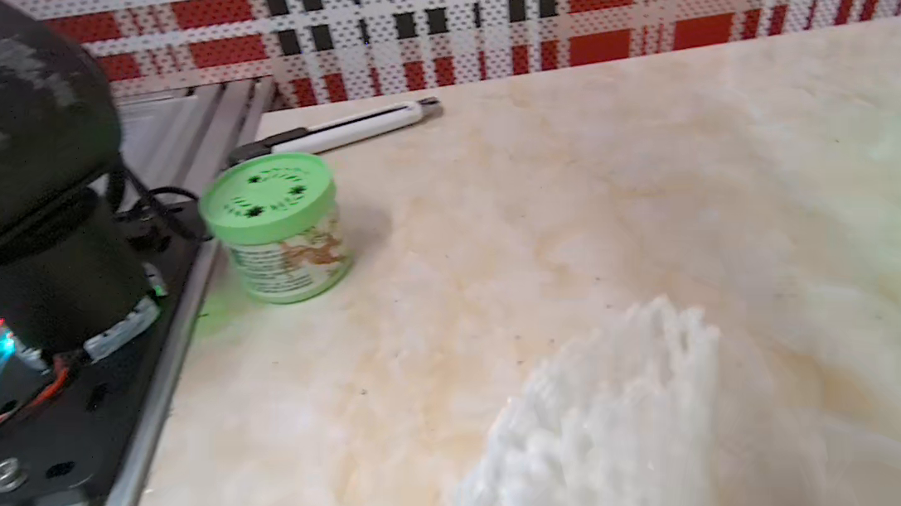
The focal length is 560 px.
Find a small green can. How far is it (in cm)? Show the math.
Location: (272, 214)
Edges: (249, 160), (316, 294)
Span in pixels = √((316 - 249)² + (294 - 160)²) = 150 px
Real span ≈ 8.2 cm
Depth = focal length · real span / span in pixels = 560 · 8.2 / 150 = 30.6 cm
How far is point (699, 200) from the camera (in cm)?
35.2
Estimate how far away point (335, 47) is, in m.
0.537
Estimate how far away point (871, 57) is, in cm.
48.0
